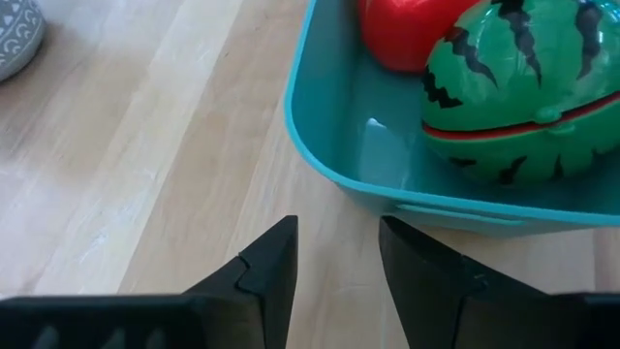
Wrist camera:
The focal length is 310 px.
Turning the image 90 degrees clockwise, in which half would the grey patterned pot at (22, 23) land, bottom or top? Top
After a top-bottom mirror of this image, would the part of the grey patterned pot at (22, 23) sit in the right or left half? Left
